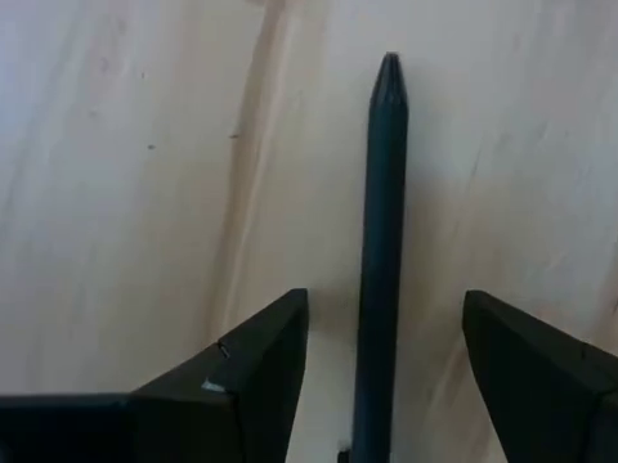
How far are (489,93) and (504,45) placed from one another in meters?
0.012

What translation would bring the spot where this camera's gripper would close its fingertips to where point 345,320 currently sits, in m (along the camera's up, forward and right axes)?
(-0.003, 0.001, -0.011)

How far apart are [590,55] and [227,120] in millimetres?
94

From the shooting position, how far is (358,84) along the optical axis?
0.105m

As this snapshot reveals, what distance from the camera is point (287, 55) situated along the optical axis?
0.107m

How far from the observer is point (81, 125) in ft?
0.371

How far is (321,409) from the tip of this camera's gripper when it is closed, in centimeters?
3.3

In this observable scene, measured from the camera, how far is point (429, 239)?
10.5 centimetres

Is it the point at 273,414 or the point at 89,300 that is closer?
the point at 273,414

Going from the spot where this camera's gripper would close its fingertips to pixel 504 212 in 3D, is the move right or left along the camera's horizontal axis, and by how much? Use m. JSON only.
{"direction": "right", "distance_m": 0.030}

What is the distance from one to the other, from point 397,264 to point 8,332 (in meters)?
0.105

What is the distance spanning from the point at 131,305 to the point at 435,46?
103mm

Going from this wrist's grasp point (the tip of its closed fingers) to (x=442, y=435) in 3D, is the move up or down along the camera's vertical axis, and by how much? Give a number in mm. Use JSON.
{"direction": "down", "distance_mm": 35}

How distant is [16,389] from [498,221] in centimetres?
13.7

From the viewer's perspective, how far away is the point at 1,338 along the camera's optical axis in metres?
0.119

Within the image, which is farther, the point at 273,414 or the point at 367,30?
the point at 367,30

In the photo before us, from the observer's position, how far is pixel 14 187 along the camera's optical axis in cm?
11.6

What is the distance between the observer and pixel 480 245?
10.4 cm

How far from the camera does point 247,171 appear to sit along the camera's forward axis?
109 mm

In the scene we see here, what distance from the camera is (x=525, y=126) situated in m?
0.101

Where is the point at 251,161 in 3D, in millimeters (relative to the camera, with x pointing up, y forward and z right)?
(18, 109, -14)

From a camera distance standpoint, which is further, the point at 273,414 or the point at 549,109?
the point at 549,109

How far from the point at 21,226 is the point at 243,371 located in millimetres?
86

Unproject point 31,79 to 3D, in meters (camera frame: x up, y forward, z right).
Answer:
(0.039, 0.114, -0.071)

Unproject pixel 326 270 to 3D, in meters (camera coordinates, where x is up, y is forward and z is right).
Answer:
(-0.010, 0.109, 0.005)
